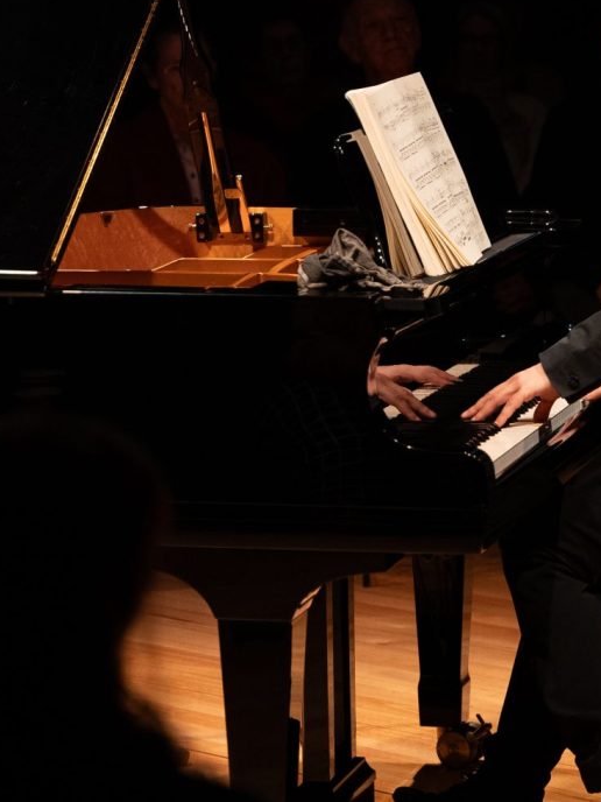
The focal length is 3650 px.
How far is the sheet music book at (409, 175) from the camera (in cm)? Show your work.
Edges: (389, 80), (446, 274)
Actual span ≈ 30.0 cm
Span in the image = sqrt((446 - 389)^2 + (274 - 80)^2) = 202 px
Depth = focal length * actual span / span in the image = 3650 * 30.0 / 202 = 542.1 cm
